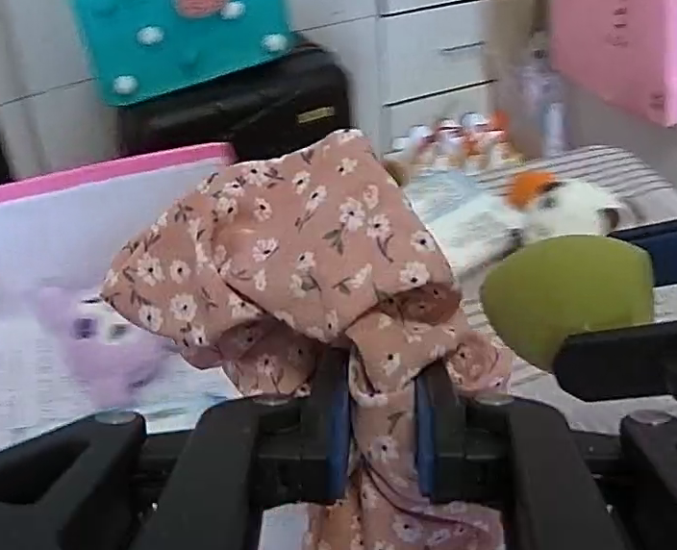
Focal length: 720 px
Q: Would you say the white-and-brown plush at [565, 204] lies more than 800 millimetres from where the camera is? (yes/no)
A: No.
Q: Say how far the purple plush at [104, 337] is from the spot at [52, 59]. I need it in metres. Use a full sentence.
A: Measured point to point, the purple plush at [104, 337] and the spot at [52, 59] are 0.794 metres apart.
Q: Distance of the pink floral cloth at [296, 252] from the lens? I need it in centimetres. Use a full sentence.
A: In camera coordinates, the pink floral cloth at [296, 252] has a depth of 13.9 centimetres.
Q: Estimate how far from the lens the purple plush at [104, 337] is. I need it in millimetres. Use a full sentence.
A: From the lens, the purple plush at [104, 337] is about 398 millimetres away.
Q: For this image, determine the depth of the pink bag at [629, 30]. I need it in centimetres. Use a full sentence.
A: The distance between the lens and the pink bag at [629, 30] is 94.3 centimetres.
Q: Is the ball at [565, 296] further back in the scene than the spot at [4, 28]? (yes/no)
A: No.
